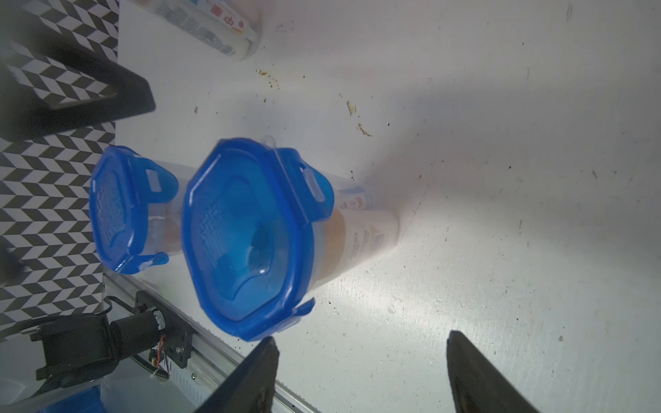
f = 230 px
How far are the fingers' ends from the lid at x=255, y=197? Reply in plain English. I'd put it at 7.3 cm.
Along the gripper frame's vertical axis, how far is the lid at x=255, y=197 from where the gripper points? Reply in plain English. It's 4.9 cm up.
